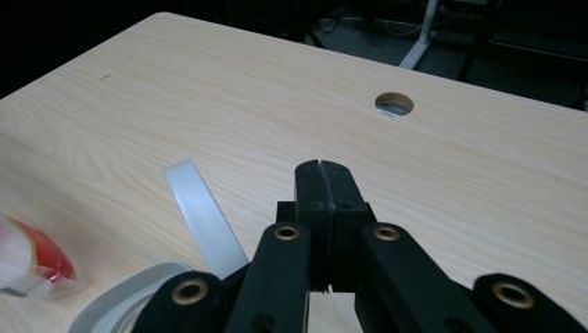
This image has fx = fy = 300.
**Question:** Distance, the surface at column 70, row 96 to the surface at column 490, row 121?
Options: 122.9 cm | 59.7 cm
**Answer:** 59.7 cm

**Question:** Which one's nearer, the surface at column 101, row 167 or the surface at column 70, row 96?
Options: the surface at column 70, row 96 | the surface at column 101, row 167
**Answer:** the surface at column 101, row 167

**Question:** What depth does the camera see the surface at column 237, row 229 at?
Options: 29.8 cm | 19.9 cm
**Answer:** 29.8 cm

